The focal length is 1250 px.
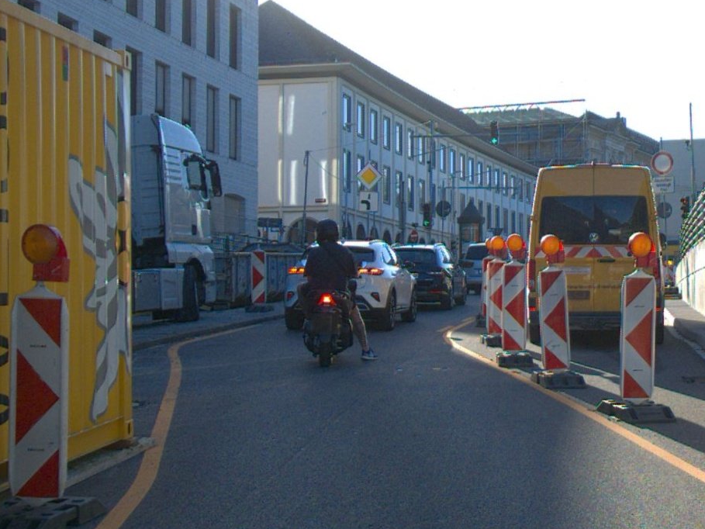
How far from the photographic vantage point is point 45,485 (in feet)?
21.2

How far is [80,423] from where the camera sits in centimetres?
741

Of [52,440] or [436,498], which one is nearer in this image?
[52,440]

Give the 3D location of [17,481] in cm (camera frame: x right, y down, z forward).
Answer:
(-155, 96, 608)

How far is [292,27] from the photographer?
72843 mm

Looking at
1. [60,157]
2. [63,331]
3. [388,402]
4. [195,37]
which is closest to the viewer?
[63,331]

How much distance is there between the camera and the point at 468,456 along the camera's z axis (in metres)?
8.83

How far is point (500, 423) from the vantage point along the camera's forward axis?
1033cm

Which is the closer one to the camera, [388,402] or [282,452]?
[282,452]

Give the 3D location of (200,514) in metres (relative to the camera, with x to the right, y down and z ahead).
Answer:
(-0.82, 1.31, 7.05)

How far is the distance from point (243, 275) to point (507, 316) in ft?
39.9

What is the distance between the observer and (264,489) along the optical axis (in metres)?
7.73

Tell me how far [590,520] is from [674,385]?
6.36 metres

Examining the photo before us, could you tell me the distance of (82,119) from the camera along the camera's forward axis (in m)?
8.04

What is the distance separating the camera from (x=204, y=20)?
1997 inches

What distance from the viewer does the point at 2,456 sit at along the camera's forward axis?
5.76 metres

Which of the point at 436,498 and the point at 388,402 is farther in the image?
the point at 388,402

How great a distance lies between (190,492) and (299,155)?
61.3 metres

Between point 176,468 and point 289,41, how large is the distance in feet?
213

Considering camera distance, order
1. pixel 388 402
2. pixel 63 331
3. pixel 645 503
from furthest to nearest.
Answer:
pixel 388 402
pixel 645 503
pixel 63 331

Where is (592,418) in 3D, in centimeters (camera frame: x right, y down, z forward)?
(205, 125, 1055)

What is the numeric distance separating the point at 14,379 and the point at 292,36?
66.7 meters

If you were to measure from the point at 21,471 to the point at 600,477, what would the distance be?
143 inches
